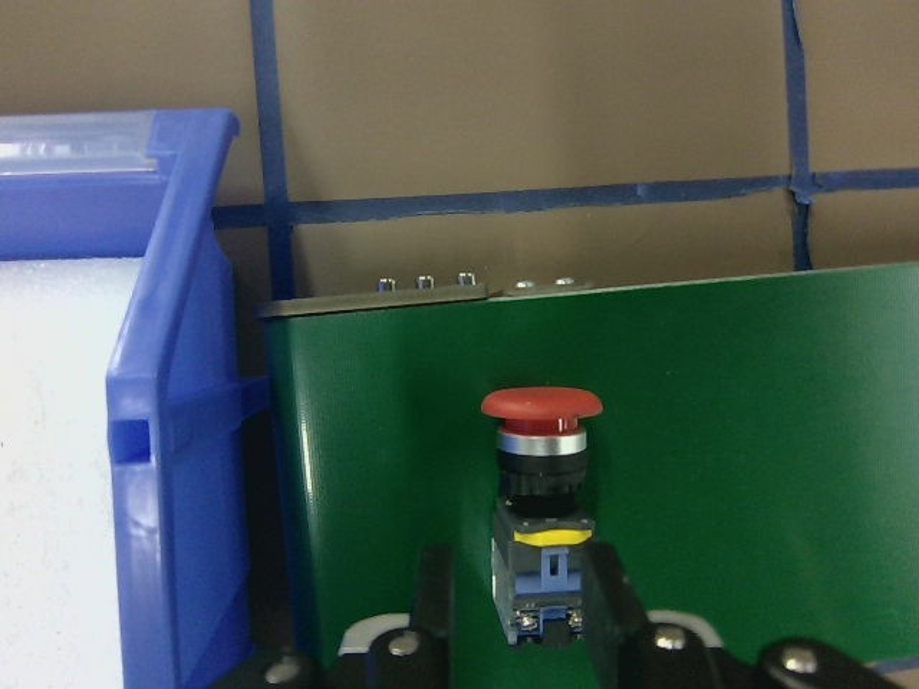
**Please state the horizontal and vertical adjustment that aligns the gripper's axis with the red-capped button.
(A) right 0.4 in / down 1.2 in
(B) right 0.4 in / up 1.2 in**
(B) right 0.4 in / up 1.2 in

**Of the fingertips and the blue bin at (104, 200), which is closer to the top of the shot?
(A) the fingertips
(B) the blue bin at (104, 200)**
(B) the blue bin at (104, 200)

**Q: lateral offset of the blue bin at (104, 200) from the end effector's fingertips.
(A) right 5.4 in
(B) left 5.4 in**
(B) left 5.4 in

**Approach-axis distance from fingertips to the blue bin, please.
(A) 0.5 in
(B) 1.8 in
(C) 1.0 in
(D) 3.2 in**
(D) 3.2 in

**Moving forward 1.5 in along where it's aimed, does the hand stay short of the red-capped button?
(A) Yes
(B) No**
(A) Yes

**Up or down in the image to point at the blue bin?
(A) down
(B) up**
(B) up

